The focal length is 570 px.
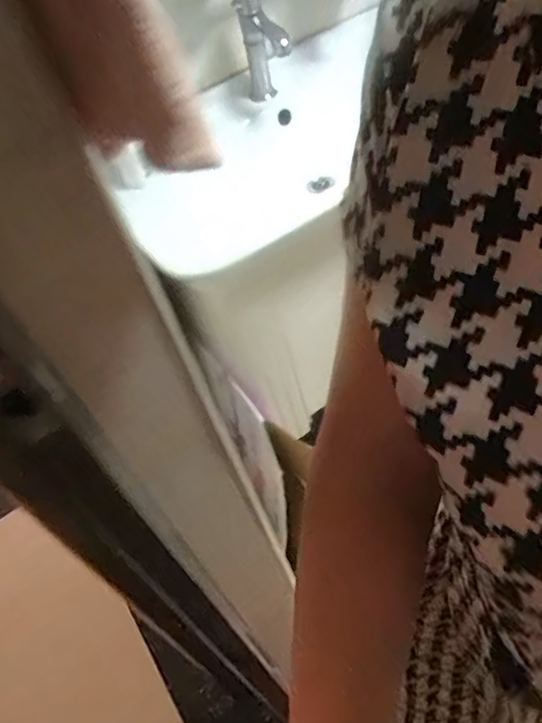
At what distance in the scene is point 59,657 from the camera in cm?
130.6

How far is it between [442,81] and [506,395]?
10.5cm

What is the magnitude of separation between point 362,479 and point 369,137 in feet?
0.634

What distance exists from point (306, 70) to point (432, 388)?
3.287 ft

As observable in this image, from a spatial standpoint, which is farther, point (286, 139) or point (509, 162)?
point (286, 139)

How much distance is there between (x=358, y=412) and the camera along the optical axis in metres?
0.329

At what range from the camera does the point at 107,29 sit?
0.353 meters

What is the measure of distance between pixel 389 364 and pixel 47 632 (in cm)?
137.9

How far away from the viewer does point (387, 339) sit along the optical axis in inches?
8.23

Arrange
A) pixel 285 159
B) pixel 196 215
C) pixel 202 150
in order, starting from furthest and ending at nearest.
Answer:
pixel 285 159 → pixel 196 215 → pixel 202 150

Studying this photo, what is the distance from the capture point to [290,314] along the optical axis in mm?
962

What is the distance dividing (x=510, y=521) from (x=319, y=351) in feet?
2.799

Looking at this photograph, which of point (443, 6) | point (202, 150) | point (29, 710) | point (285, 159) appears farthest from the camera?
point (29, 710)

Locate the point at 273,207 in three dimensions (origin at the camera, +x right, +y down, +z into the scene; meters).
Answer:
(0.004, -0.291, 1.074)

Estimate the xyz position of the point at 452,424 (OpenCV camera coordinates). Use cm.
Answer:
(6.3, 2.2, 20.0)

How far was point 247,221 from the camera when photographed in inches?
41.41

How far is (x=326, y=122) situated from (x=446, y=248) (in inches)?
38.75

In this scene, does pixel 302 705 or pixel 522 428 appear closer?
pixel 522 428

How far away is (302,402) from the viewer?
1088 millimetres

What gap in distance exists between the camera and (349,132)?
1105 mm

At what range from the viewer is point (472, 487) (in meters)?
0.203

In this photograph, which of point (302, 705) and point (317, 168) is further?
point (317, 168)

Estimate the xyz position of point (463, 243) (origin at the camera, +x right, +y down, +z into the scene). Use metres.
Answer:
(0.066, -0.041, 0.196)
